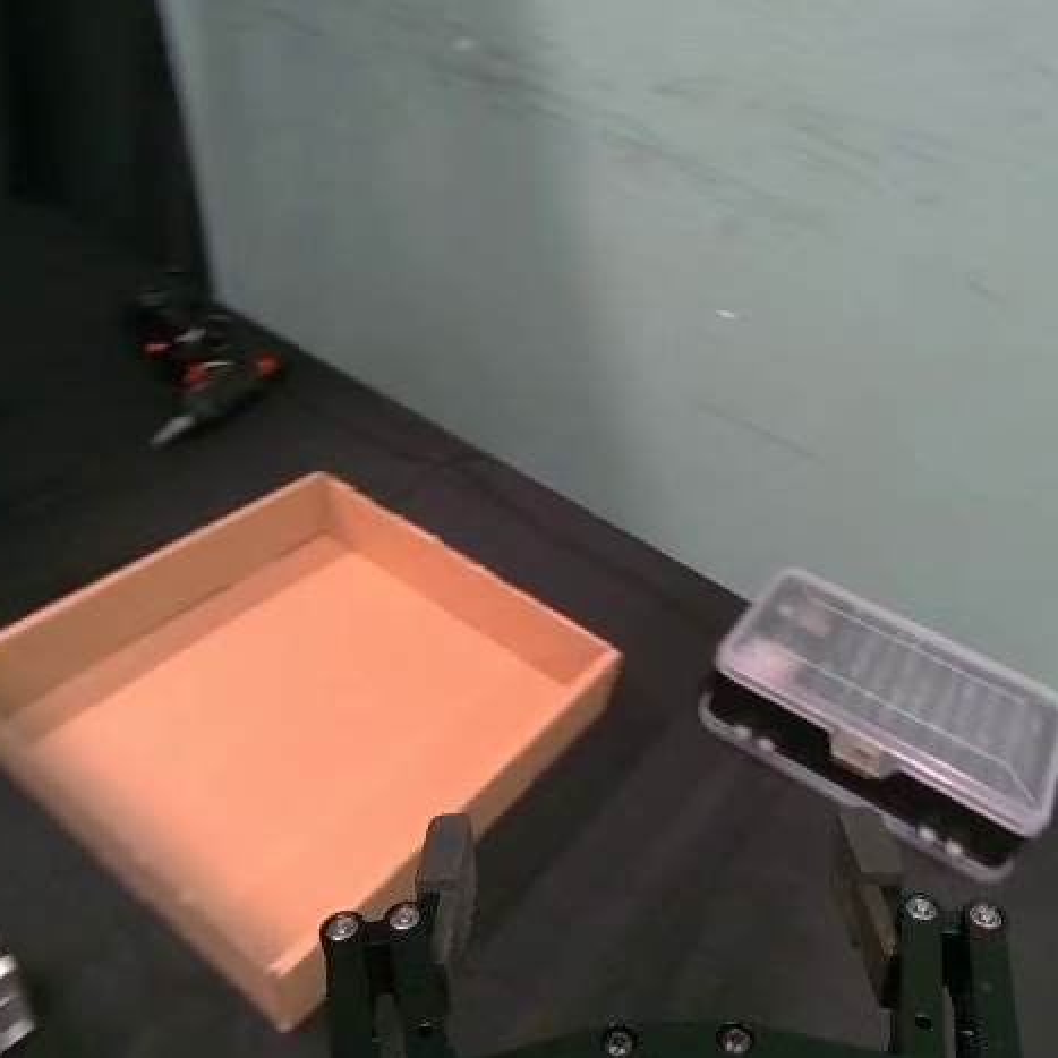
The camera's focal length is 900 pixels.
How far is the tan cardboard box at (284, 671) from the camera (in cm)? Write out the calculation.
True size ≈ 20.8 cm
Opposite edges: (102, 861), (420, 532)
Size in the image = sqrt((420 - 102)^2 + (861 - 532)^2) = 458 px
Depth = focal length * true size / size in the image = 900 * 20.8 / 458 = 40.9 cm
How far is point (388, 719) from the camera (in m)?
0.414
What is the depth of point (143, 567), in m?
0.415
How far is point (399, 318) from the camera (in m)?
1.026
